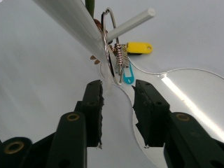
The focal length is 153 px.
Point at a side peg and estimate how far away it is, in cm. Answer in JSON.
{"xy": [130, 22], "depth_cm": 11.9}
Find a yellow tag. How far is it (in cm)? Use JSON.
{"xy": [139, 48], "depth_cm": 25.5}
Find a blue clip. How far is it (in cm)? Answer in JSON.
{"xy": [127, 76], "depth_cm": 26.1}
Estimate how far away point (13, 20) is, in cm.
34.3
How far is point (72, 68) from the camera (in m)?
0.298
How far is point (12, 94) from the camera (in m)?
0.329
